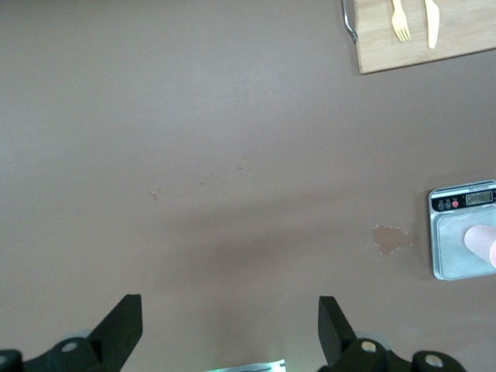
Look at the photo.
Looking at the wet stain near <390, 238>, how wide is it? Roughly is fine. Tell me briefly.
Just about 6 centimeters.
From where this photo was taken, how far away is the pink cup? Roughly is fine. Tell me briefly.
About 57 centimeters from the camera.
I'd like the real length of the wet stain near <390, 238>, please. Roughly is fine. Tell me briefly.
Probably 9 centimeters.
